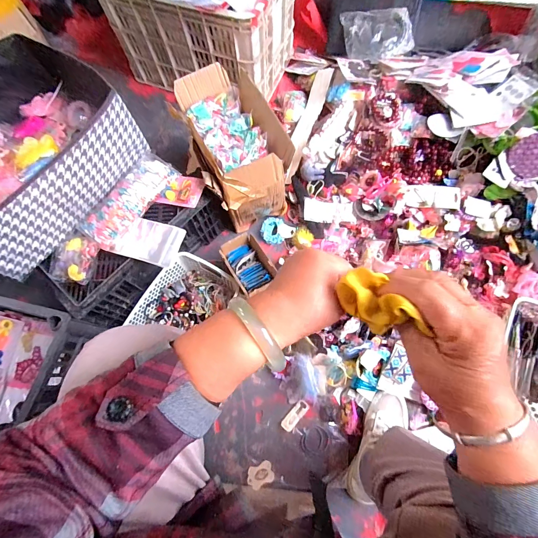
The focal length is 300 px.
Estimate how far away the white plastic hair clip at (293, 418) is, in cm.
71.2
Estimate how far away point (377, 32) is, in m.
0.912
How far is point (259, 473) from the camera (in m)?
0.665
